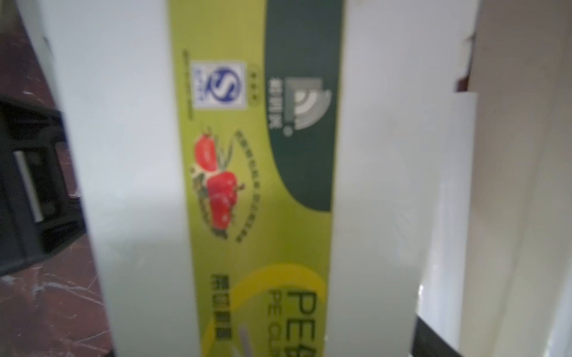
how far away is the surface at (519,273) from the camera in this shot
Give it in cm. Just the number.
10.6
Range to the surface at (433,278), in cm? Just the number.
11.0
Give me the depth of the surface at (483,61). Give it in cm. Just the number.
14.1
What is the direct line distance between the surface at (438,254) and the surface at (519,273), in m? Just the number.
0.043
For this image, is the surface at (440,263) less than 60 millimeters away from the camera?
Nope
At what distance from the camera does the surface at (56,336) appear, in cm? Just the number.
21.5
